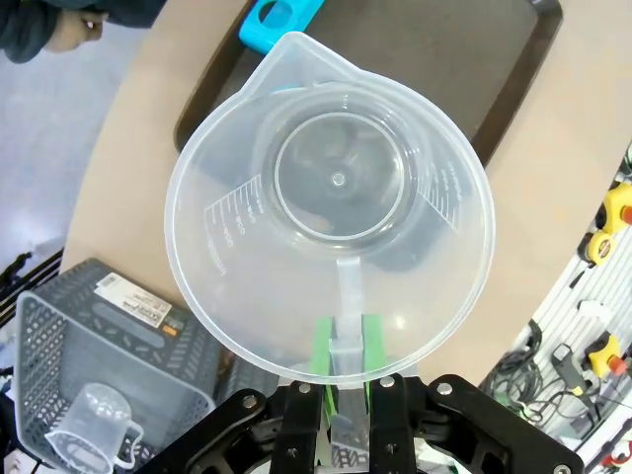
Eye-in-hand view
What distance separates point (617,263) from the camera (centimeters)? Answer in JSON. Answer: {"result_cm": 58.2}
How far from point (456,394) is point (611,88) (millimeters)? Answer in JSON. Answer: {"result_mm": 513}
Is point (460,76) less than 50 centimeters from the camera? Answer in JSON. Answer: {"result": true}
